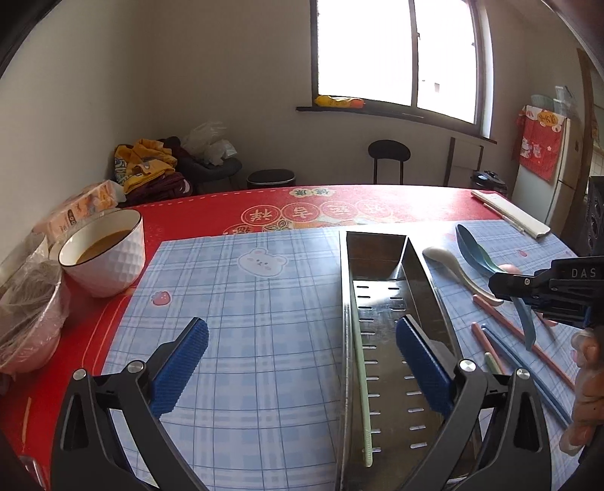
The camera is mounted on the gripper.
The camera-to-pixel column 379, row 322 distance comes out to 21.4 cm.
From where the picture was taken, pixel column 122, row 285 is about 23.5 cm away.
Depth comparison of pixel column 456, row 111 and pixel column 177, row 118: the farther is pixel column 456, row 111.
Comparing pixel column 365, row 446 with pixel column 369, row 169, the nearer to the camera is pixel column 365, row 446.
